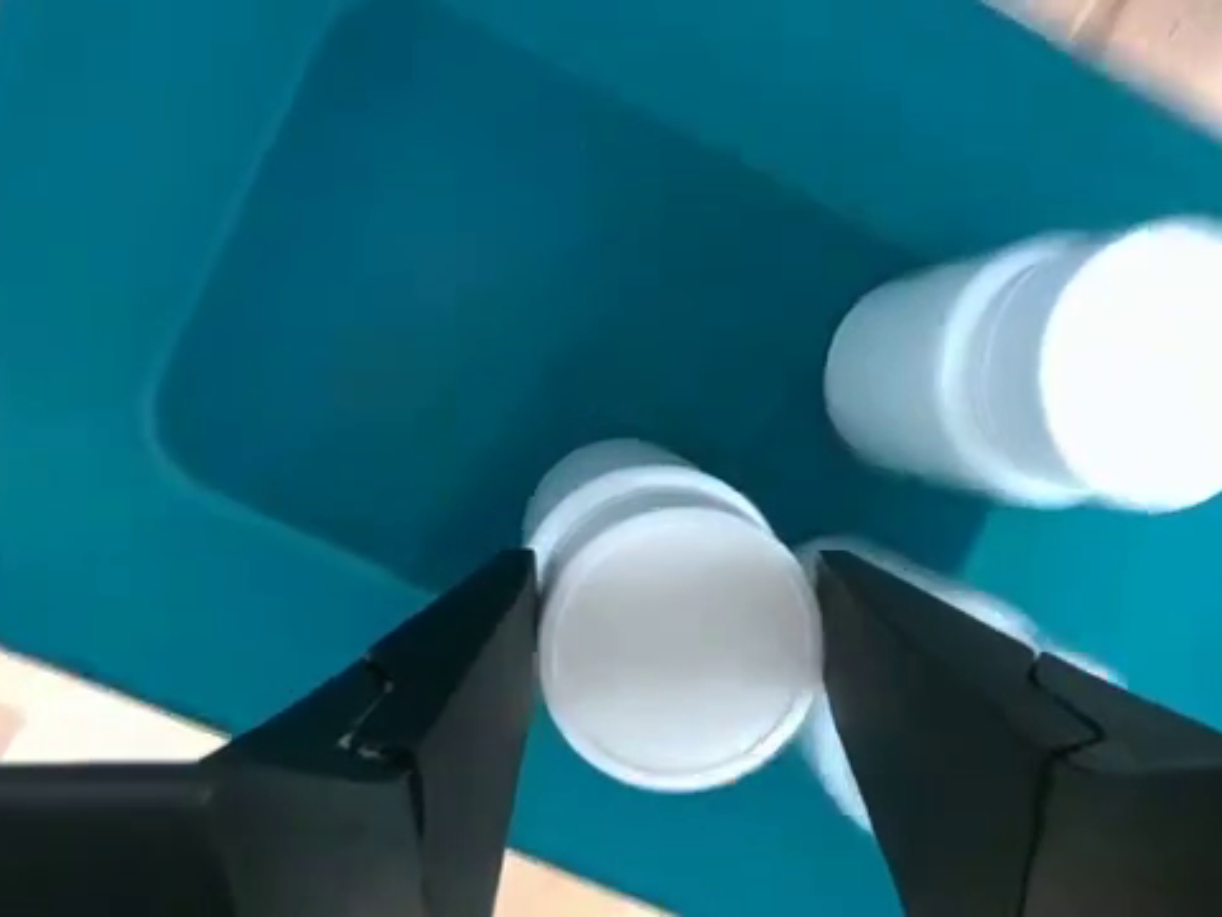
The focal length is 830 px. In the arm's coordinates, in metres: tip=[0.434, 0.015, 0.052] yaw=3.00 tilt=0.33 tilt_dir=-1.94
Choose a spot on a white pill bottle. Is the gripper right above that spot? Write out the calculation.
White pill bottle: pixel (670, 635)
Spot straight below the gripper: (693, 594)
Offset right in the picture ≈ -0.005 m
Offset up in the picture ≈ -0.004 m
Picture right, in the arm's axes = (cos(yaw), sin(yaw)) = (cos(3.00), sin(3.00)) = (-0.990, 0.141)
Picture up, in the arm's axes = (-sin(yaw), cos(yaw)) = (-0.141, -0.990)
Move = offset right · picture right + offset up · picture up = -0.005 · (-0.990, 0.141) + (-0.004) · (-0.141, -0.990) = (0.006, 0.003) m
New position = tip + move = (0.434, 0.015) + (0.006, 0.003) = (0.440, 0.018) m
Length of the move = √(0.006² + 0.003²) = 0.007 m
Lined up (within 0.02 m)? 0.007 < 0.02, so yes
